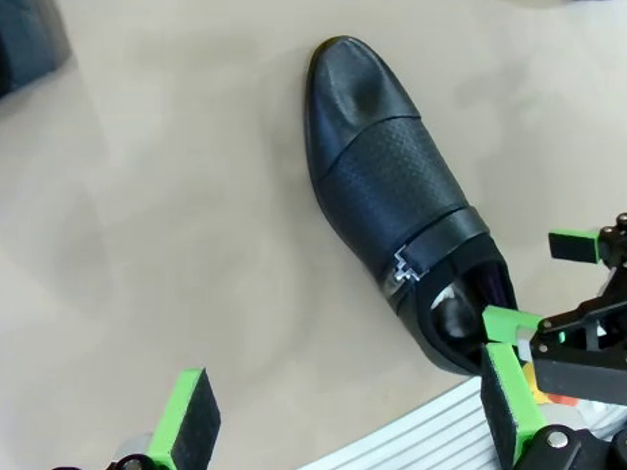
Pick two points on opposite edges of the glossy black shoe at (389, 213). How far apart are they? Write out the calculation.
Real size ~ 8.9 cm
Edge pixels: (344, 241), (452, 176)
Size in the image = sqrt((452 - 344)**2 + (241 - 176)**2) = 126 px
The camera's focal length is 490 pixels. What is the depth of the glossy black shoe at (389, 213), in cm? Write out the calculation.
Distance = focal length * real size / size in the image = 490 * 8.9 / 126 = 34.6 cm
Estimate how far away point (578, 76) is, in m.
0.421
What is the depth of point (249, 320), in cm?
37.1
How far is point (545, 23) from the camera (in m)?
0.396
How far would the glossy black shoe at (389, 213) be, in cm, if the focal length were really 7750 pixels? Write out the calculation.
Distance = focal length * real size / size in the image = 7750 * 8.9 / 126 = 547.4 cm
